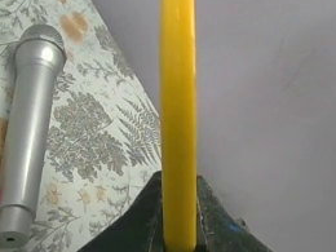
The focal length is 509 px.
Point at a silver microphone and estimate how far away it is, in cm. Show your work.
Position in the image: (29, 131)
Endpoints: (7, 133), (47, 139)
Size in the image = sqrt((47 - 7)**2 + (139 - 133)**2) = 40 px
True size ~ 3.1 cm
Distance from the camera = focal length * true size / size in the image = 509 * 3.1 / 40 = 39.4 cm
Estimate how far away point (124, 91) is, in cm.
68.4
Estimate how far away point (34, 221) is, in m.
0.409
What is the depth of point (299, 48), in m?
0.723
